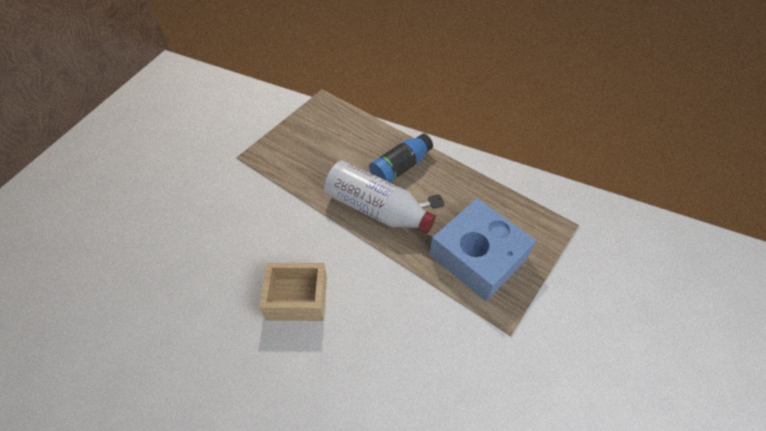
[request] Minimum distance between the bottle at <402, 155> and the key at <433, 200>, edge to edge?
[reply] 53 mm
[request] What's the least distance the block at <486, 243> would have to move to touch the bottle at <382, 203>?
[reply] 18 mm
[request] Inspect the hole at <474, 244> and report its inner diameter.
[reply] 39 mm
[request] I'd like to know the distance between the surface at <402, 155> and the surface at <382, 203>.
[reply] 104 mm
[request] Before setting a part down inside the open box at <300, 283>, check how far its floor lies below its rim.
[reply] 32 mm
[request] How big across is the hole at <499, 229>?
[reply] 29 mm
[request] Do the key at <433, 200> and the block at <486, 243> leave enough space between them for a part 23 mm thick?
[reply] yes
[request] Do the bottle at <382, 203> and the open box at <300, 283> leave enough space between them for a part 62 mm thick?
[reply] yes
